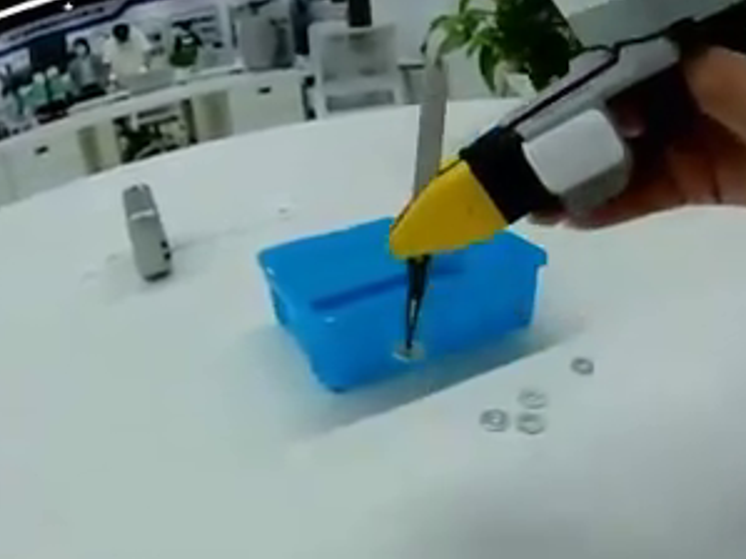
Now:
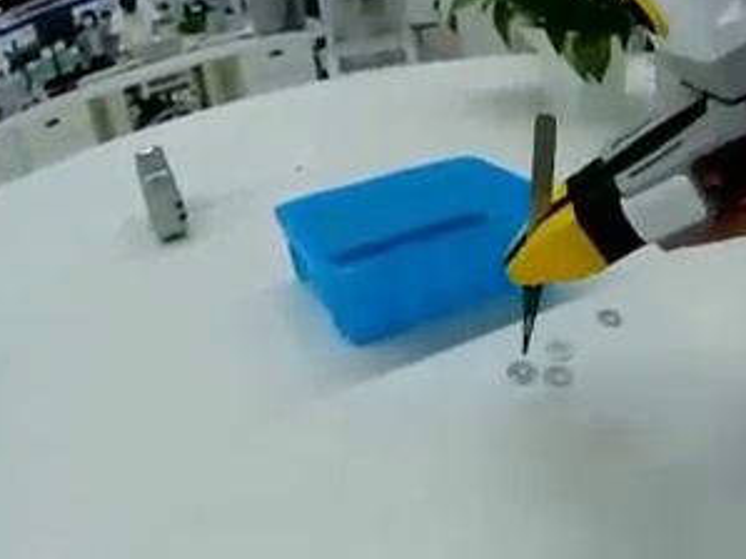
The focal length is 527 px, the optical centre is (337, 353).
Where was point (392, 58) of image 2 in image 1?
[380, 99]
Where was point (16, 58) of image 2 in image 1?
[9, 81]
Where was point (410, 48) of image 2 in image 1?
[397, 89]
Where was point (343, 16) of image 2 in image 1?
[332, 55]
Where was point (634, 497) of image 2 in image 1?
[603, 541]
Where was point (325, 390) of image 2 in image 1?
[303, 434]
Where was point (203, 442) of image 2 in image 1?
[183, 482]
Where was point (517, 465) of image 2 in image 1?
[489, 510]
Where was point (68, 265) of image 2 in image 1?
[53, 299]
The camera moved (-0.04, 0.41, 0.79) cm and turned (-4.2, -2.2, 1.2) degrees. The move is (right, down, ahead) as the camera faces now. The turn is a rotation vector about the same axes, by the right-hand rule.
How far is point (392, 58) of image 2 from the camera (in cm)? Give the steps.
Same point in image 1: (380, 99)
Lens distortion: too large to triangulate
Depth by eye ≈ 254.1 cm
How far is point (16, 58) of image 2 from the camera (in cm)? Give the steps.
Same point in image 1: (9, 81)
Lens distortion: too large to triangulate
Depth by eye ≈ 407.8 cm
